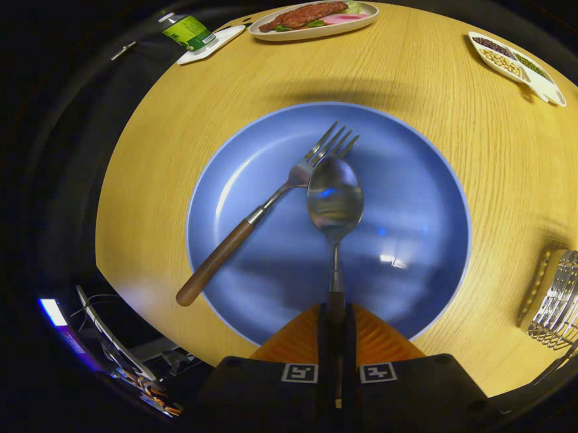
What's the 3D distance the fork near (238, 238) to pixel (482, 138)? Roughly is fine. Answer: roughly 23 cm
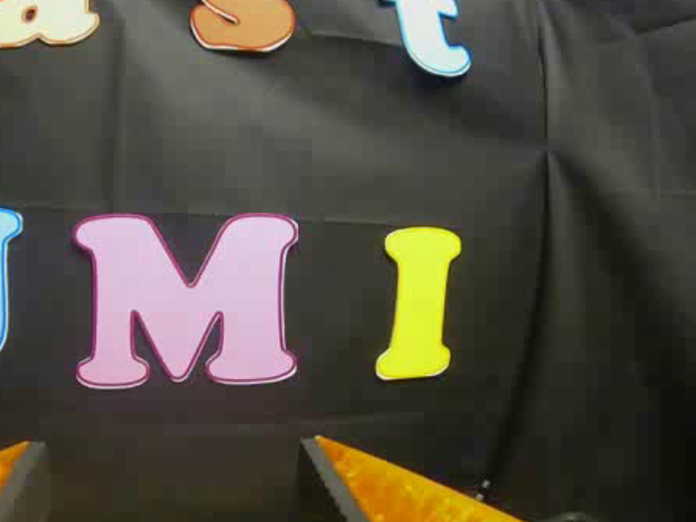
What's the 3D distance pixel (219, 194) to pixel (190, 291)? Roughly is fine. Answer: roughly 17 cm
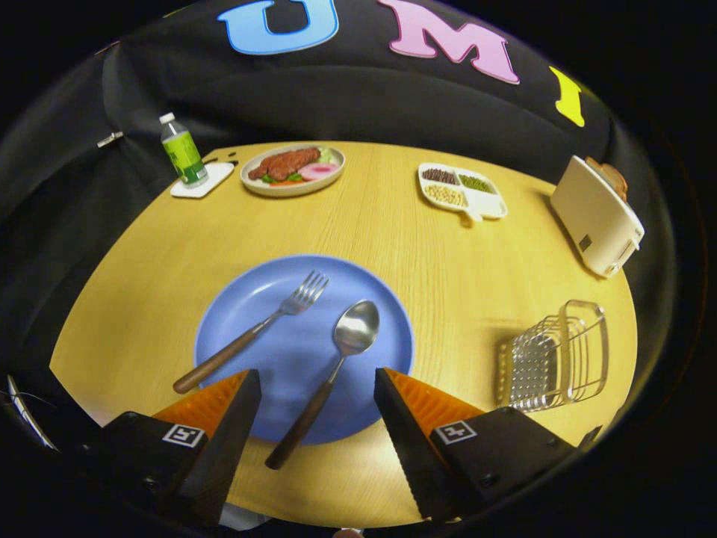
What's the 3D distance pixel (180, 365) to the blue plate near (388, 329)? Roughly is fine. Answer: roughly 23 cm
